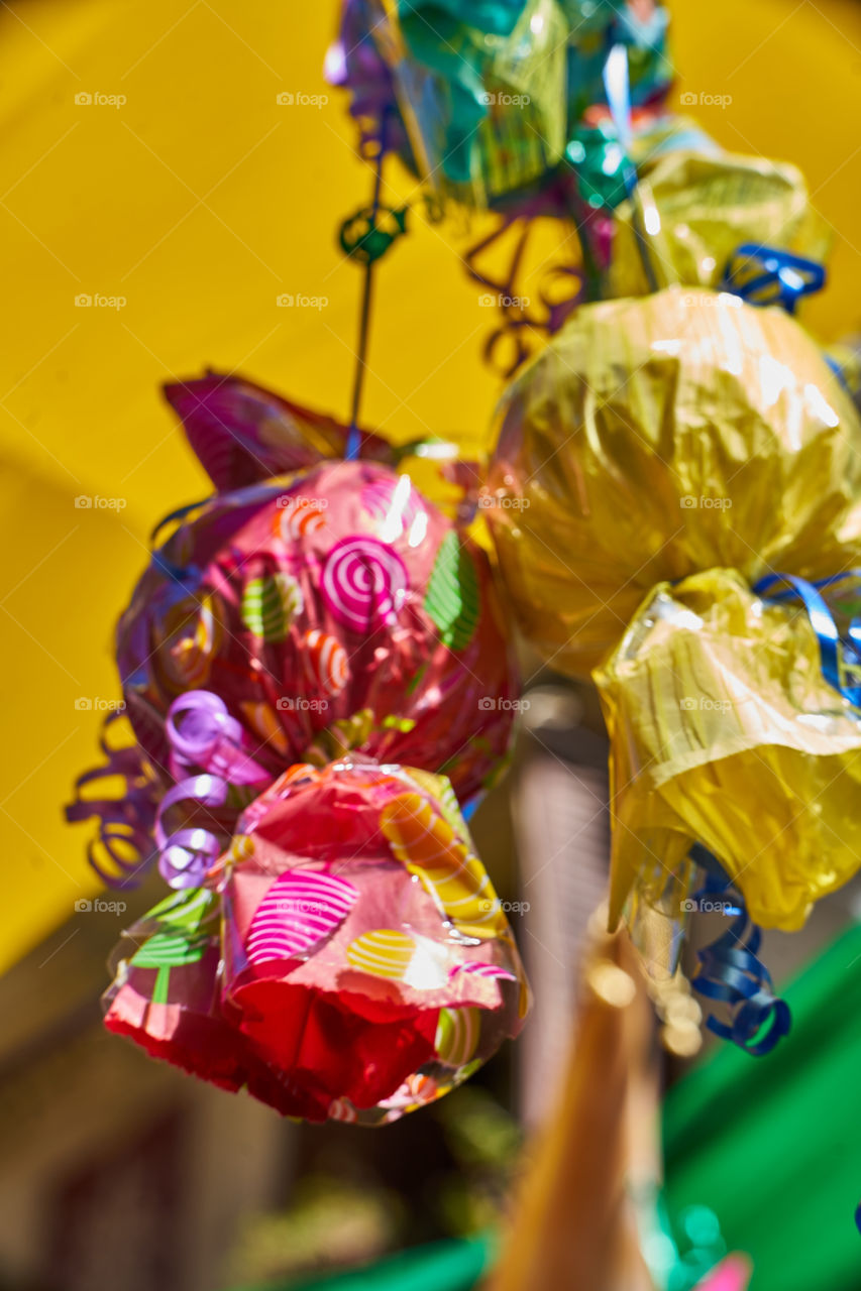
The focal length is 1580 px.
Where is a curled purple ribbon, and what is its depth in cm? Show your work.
Location: (202, 789)
Opposite edges: (184, 888), (215, 696)
Apparent size = √((215 - 184)² + (888 - 696)²) = 194 px
Real size ≈ 6.3 cm
Distance = focal length · real size / apparent size = 1580 · 6.3 / 194 = 51.3 cm
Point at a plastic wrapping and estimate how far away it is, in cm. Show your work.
Location: (331, 952)
Opposite edges: (129, 1037), (491, 886)
Apparent size = √((491 - 129)² + (1037 - 886)²) = 392 px
Real size ≈ 12.0 cm
Distance = focal length · real size / apparent size = 1580 · 12.0 / 392 = 48.4 cm
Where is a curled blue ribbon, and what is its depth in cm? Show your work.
Location: (737, 969)
Opposite edges: (698, 843), (760, 1055)
Apparent size = √((760 - 698)² + (1055 - 843)²) = 221 px
Real size ≈ 7.1 cm
Distance = focal length · real size / apparent size = 1580 · 7.1 / 221 = 50.8 cm
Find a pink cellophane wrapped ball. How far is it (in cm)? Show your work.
Location: (326, 625)
Opposite edges: (136, 590), (512, 668)
Apparent size = √((512 - 136)² + (668 - 590)²) = 384 px
Real size ≈ 12.7 cm
Distance = focal length · real size / apparent size = 1580 · 12.7 / 384 = 52.3 cm
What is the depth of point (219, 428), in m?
0.586
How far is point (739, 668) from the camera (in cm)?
48.5
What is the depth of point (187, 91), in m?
0.732
